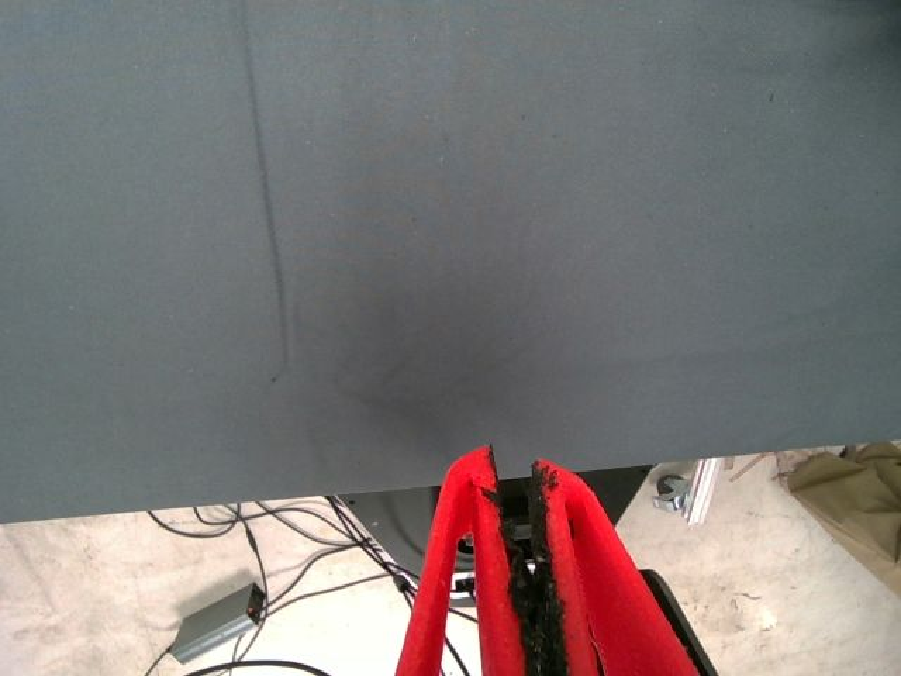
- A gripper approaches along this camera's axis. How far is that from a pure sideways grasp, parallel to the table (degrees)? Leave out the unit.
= 69
